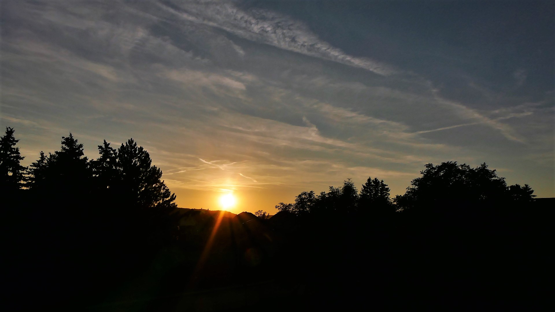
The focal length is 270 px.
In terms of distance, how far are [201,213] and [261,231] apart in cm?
3187

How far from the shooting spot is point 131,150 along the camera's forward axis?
117ft

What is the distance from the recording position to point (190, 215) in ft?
222

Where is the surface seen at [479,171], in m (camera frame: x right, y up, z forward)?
(46.80, -3.59, 62.19)

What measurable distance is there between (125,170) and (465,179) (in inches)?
2757

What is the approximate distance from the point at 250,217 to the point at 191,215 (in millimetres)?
14786

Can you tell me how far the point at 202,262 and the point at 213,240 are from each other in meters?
17.9

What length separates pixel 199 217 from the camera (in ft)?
226

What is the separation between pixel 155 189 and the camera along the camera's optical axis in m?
36.8

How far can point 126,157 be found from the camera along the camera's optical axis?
3497 centimetres

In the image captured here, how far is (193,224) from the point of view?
221 ft

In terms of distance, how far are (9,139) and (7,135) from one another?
31.5 inches

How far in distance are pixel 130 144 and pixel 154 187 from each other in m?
6.54

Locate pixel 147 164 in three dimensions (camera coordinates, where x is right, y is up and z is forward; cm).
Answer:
(-1778, -117, 3666)

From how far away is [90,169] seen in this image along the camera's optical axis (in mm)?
33750

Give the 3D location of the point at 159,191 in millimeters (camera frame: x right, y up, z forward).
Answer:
(-16333, -4926, 36969)

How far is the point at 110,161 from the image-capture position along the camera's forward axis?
33594 millimetres

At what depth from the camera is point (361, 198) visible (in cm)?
1317
